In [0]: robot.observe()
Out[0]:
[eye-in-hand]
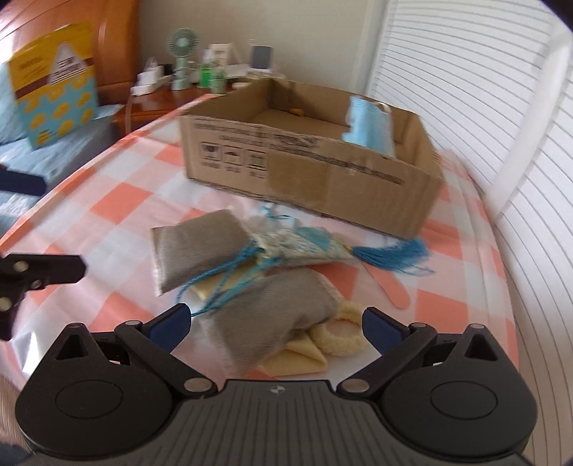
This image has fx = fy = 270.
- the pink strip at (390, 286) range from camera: 8 in
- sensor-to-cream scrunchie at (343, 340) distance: 6 in
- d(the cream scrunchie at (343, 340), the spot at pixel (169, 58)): 43 in
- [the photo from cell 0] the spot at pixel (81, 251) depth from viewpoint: 8 in
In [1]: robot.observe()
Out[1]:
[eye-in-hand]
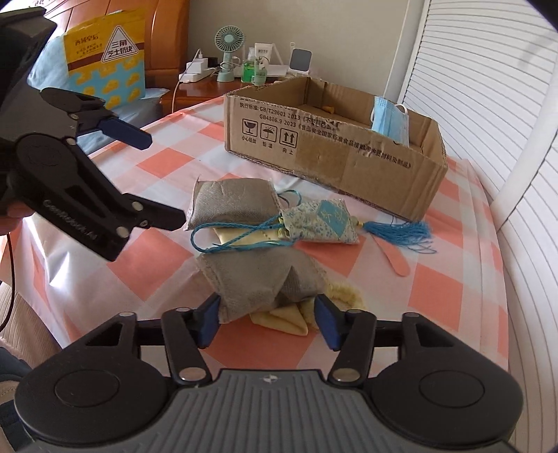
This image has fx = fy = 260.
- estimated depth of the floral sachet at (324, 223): 8 in
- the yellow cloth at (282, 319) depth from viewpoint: 7 in
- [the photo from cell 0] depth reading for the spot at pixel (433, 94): 20 in
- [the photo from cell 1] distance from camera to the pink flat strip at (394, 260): 9 in
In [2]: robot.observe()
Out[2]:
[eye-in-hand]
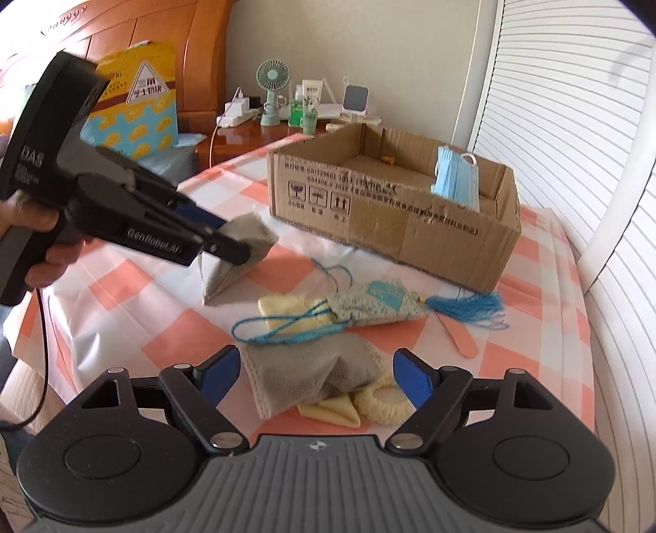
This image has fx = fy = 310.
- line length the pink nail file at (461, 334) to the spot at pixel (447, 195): 6 in
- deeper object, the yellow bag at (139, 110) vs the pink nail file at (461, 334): The yellow bag
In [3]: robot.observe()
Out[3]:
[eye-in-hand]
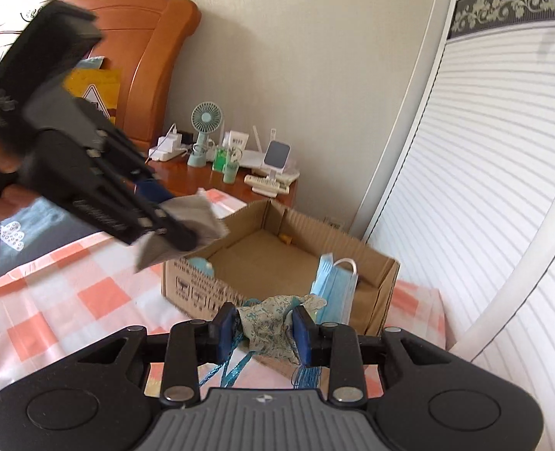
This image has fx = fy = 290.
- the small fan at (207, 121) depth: 33 in
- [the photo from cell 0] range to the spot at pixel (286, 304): 7 in
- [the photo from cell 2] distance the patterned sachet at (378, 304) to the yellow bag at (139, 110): 30 in
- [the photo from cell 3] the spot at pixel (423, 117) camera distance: 33 in
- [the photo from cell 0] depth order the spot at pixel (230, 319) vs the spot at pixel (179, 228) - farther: The spot at pixel (179, 228)
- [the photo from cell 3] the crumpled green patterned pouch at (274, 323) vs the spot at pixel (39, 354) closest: The crumpled green patterned pouch at (274, 323)
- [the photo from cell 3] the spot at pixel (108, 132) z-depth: 7 in
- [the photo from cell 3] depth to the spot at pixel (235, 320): 5 in
